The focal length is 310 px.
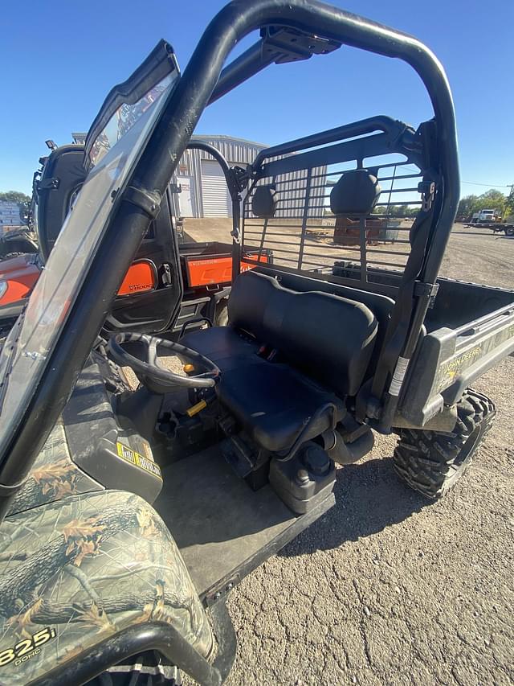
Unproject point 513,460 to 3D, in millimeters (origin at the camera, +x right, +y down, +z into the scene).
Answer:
(2018, 922, 2428)

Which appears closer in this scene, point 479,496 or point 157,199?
point 157,199

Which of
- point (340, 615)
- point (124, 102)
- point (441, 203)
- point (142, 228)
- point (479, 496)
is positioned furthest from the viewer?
point (479, 496)

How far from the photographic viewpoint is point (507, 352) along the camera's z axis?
2.10 metres

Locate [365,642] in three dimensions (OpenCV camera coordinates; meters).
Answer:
(0.51, 1.39, 1.43)

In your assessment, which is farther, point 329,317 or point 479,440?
point 479,440

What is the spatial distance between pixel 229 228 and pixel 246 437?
1357 centimetres

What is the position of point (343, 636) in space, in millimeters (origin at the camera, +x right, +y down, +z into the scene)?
(407, 1382, 1455)

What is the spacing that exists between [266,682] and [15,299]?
3.50 m

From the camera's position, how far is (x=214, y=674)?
3.20 ft

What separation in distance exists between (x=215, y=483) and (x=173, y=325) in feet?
8.15

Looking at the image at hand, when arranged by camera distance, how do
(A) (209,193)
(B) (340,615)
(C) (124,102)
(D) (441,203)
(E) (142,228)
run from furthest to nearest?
(A) (209,193) > (B) (340,615) > (D) (441,203) > (C) (124,102) > (E) (142,228)

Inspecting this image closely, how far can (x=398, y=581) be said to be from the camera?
167 cm

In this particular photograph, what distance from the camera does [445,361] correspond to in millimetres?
1396

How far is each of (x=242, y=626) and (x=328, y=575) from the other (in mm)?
518

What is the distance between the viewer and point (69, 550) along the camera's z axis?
791mm

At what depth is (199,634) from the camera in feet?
3.09

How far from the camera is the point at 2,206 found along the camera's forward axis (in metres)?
11.7

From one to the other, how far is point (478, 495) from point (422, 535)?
0.60 m

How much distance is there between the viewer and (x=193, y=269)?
374cm

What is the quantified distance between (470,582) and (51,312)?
7.61 ft

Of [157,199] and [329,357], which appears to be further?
[329,357]

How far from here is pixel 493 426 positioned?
9.32 ft
